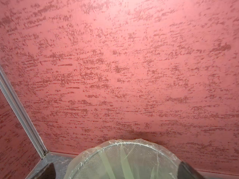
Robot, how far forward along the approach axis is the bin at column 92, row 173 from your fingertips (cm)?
About 15.2 centimeters.
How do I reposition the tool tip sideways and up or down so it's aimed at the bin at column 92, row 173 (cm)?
5.5 centimeters left, 22.9 centimeters down.
